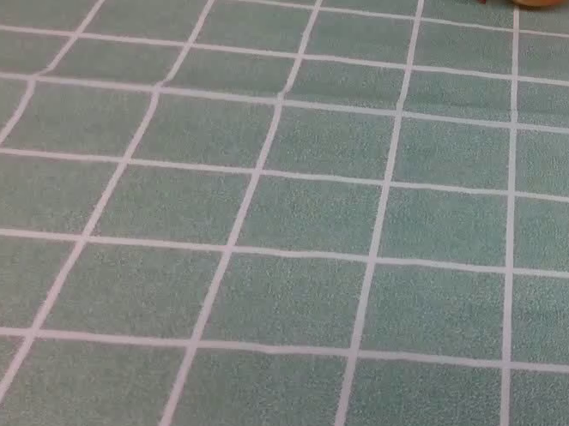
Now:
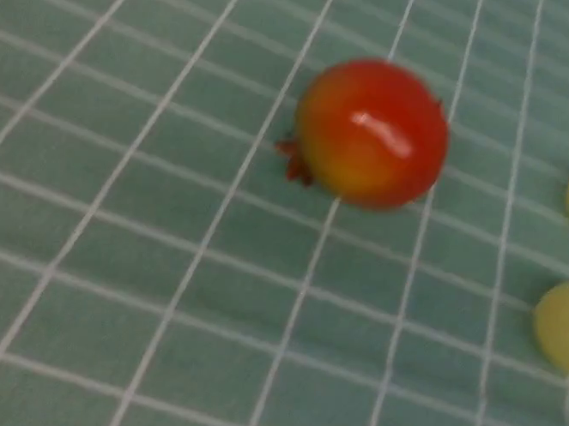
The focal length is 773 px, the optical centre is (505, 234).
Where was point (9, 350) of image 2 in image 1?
[265, 167]
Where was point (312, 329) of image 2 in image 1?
[536, 106]
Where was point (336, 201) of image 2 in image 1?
[516, 9]
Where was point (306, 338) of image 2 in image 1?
[533, 113]
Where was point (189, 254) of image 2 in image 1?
[399, 71]
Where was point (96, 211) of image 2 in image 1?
[304, 55]
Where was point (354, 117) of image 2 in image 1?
out of view
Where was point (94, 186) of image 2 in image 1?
[296, 38]
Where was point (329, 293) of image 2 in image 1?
[539, 78]
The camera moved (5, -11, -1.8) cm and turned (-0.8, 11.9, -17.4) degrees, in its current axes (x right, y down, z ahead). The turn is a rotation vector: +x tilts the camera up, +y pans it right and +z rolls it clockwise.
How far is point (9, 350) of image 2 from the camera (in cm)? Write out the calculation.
In image 1: (265, 167)
Lens distortion: small
Corrected for the turn = (265, 167) rotated by (0.8, -11.9, 17.4) degrees = (113, 49)
Shift in y = 49 − 350 = -301 px
Pixels from centre = 49 − 234 = -185 px
Depth = (focal length × move down − pixels from centre × move ahead) / shift = (773 × (-11) − (-185) × (-1.8)) / (-301) = (-8503 − 333) / (-301) = -8836 / (-301) = 29.4 cm
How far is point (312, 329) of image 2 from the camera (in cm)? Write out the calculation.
In image 1: (536, 106)
Lens distortion: small
Corrected for the turn = (536, 106) rotated by (0.8, -11.9, 17.4) degrees = (416, 85)
Shift in y = 85 − 329 = -244 px
Pixels from centre = 85 − 234 = -149 px
Depth = (focal length × move down − pixels from centre × move ahead) / shift = (773 × (-11) − (-149) × (-1.8)) / (-244) = (-8503 − 268.2) / (-244) = -8771.2 / (-244) = 35.9 cm
